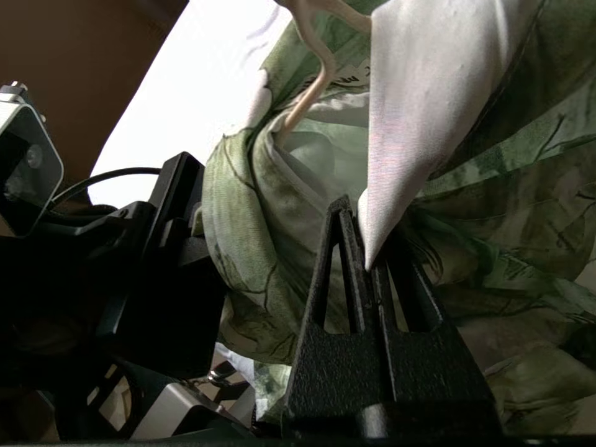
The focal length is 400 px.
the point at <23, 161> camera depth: 6.8 inches
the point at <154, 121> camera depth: 29.2 inches
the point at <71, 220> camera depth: 8.1 inches
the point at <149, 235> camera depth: 7.9 inches
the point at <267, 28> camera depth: 26.4 inches
